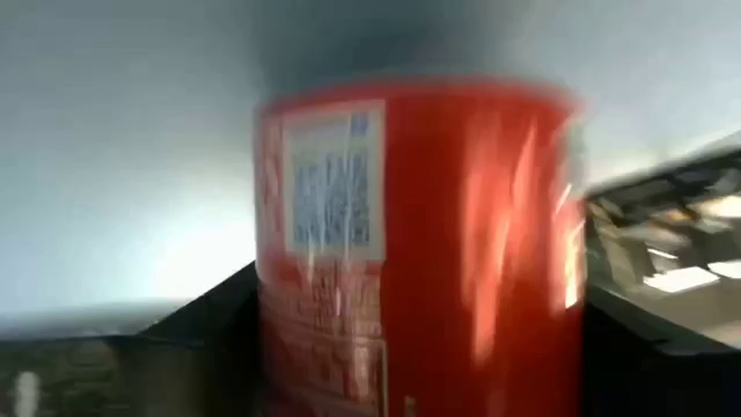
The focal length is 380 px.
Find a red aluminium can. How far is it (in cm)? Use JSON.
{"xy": [420, 221], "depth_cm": 5.7}
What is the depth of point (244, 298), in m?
0.074
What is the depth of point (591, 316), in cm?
7.5
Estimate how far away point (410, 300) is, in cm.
5.8
